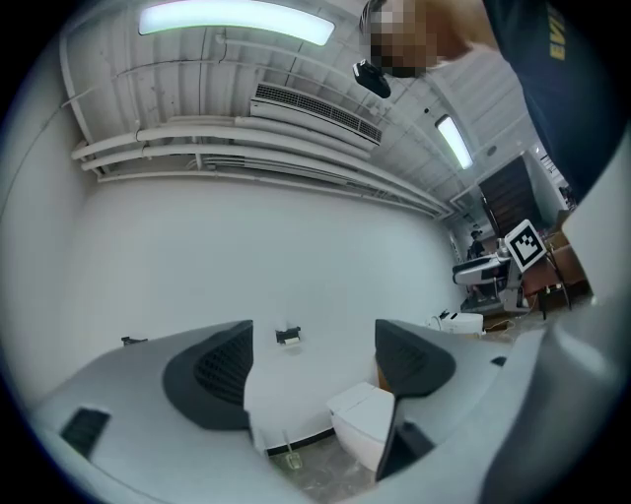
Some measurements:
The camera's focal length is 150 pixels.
[request] How far does point x=447, y=213 lie from the point of view of this shot?
[reply] Seen from the camera, point x=447, y=213 lies at a depth of 2.79 m.
[request] How far off is point x=289, y=139 from whoever took this picture?
[reply] Point x=289, y=139 appears at a camera distance of 1.01 m.
[request] What's the camera depth reading for point x=375, y=124?
[reply] From where the picture was taken, point x=375, y=124 is about 1.25 m away.
[request] Out of point x=312, y=283 and point x=369, y=169, which is closer in?
[reply] In the comparison between point x=312, y=283 and point x=369, y=169, the closer to the camera is point x=312, y=283.
[request] Is point x=450, y=248 nearer than 2 m to the camera or not? (Y/N)
[reply] N
[request] Are the camera and point x=330, y=267 separated by more than 1 m? (Y/N)
[reply] Y
[request] Let me check the distance from point x=447, y=213 to point x=450, y=248.
[reply] Going straight from point x=447, y=213 to point x=450, y=248 covers 0.89 m.
[request] What is the direct line distance between point x=369, y=169 and point x=289, y=139?
[reply] The distance separating point x=369, y=169 and point x=289, y=139 is roughly 0.89 m.
